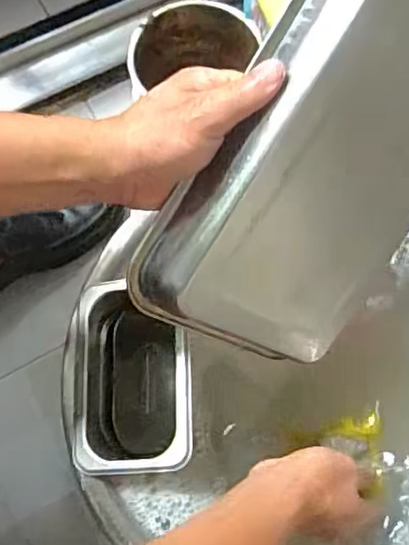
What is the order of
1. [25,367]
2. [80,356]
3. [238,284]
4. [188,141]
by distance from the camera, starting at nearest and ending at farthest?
1. [188,141]
2. [238,284]
3. [80,356]
4. [25,367]

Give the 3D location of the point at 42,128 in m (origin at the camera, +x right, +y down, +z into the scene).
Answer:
(-0.101, -0.091, 0.379)

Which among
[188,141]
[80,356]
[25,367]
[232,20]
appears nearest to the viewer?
[188,141]

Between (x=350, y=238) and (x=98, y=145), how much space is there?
0.20 meters

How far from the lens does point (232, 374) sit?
22.30 inches

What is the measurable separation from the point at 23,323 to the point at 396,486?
17.69 inches

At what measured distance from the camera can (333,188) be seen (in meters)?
0.44

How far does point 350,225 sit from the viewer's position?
453 millimetres

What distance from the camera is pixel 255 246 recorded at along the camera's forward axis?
1.375ft

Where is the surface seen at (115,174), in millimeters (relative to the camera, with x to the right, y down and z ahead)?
(-56, -62, 380)

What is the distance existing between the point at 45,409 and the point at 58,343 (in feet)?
0.25

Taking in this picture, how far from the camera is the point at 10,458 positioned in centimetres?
68.2

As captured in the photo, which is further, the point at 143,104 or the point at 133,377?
the point at 133,377

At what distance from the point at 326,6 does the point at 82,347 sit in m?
0.36

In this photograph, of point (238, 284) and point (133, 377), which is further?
point (133, 377)

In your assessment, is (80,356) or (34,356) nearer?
(80,356)

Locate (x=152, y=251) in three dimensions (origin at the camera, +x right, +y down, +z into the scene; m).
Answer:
(-0.036, -0.015, 0.416)

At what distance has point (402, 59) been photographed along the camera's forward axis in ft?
1.33

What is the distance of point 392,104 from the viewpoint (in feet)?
1.40

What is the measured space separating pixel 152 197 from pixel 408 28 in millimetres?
205

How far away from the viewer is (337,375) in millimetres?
568

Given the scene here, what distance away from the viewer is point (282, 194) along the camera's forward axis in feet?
1.37

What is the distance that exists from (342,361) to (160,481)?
205mm
